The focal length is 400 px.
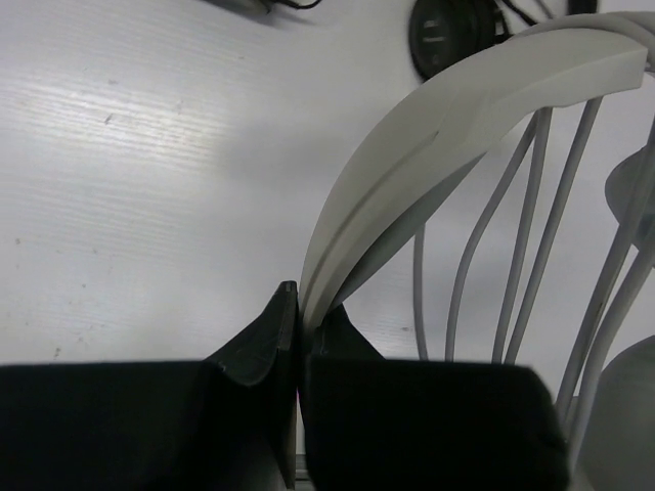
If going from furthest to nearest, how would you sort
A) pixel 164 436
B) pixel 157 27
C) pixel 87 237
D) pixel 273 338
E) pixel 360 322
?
pixel 360 322, pixel 87 237, pixel 157 27, pixel 273 338, pixel 164 436

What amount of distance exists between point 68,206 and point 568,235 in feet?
1.456

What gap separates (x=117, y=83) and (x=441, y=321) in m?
0.336

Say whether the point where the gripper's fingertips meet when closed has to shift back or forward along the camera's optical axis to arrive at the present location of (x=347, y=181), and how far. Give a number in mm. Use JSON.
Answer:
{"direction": "back", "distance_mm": 36}

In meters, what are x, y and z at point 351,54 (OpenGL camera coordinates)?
(0.019, 0.152, -0.312)

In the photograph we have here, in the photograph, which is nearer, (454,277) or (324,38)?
(324,38)

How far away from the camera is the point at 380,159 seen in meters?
0.104

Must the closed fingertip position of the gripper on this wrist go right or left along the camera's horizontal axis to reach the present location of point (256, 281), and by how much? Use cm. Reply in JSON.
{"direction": "left", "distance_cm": 5.3}

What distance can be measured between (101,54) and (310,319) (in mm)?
274

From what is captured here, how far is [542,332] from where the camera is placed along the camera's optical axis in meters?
0.419

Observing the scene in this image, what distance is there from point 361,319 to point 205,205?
0.169 m

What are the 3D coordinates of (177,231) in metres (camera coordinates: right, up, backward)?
(-0.117, 0.014, -0.313)

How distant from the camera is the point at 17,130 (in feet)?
0.898

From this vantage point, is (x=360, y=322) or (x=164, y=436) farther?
(x=360, y=322)

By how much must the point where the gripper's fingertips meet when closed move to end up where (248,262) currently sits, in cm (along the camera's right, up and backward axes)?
(-5.9, 0.6, -18.2)

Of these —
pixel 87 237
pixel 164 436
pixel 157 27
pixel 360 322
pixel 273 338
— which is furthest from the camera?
pixel 360 322

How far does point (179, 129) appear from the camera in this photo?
0.297 meters

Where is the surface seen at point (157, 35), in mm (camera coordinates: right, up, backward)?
(-120, 150, -279)

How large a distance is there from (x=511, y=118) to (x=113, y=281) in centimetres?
30.8

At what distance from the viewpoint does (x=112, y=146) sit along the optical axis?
289mm

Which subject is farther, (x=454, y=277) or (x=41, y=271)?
(x=454, y=277)

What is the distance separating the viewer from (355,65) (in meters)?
0.315

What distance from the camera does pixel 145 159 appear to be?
0.296 meters

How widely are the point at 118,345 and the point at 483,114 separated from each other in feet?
1.078

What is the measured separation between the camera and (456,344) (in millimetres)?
397

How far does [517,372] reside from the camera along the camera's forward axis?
0.114 ft

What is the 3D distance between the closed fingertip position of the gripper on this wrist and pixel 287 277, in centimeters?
19.5
